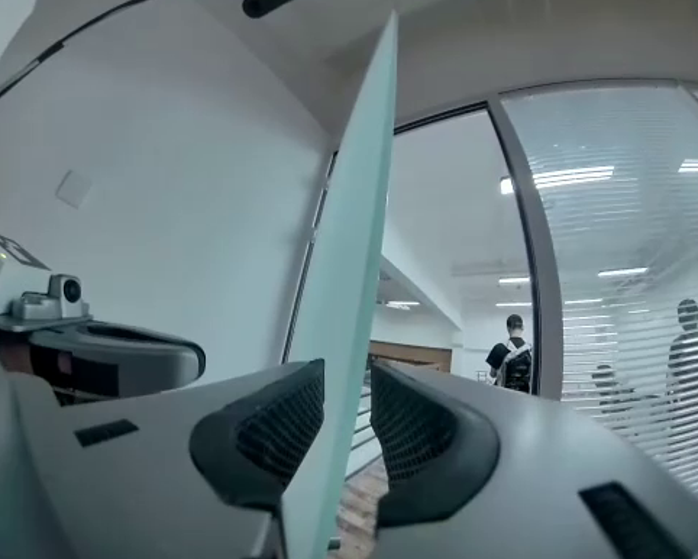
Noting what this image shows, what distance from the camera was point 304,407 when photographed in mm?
91

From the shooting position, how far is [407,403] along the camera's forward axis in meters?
0.08

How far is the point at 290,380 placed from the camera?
3.38 inches

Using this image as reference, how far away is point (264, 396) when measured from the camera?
71 millimetres

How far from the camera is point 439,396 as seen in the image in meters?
0.07

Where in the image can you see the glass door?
[358, 226]

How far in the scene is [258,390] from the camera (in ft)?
0.24

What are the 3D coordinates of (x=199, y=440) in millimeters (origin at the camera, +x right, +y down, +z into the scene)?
(-39, 43, 44)

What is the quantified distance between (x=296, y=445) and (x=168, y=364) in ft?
0.27

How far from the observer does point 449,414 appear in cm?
6.1

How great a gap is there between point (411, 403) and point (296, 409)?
0.05m

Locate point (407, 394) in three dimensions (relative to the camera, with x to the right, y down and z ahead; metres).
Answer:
(0.023, 0.045, 0.080)

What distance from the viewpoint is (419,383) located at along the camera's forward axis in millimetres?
80

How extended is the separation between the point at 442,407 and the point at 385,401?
37 mm
